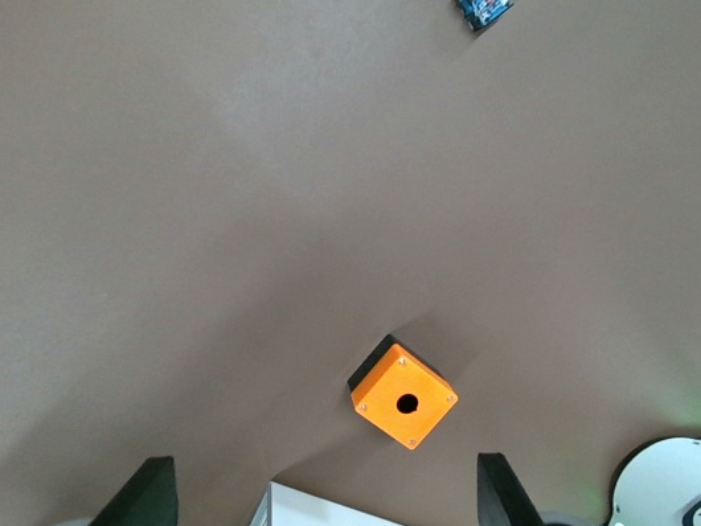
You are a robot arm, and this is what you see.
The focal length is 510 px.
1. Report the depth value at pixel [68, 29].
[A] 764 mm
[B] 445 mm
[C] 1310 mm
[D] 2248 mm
B
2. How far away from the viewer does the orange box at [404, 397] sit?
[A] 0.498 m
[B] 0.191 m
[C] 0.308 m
A
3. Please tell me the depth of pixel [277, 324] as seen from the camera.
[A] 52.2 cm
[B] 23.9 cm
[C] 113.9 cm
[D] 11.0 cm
A
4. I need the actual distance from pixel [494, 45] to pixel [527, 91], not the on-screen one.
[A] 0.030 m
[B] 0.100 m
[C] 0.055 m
C
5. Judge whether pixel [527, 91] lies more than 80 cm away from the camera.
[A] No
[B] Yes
A
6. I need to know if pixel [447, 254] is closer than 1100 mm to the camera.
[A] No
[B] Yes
B
